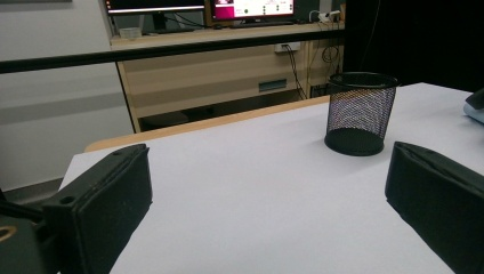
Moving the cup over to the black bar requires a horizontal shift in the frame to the left.
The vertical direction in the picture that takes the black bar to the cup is down.
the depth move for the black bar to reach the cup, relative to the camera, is closer
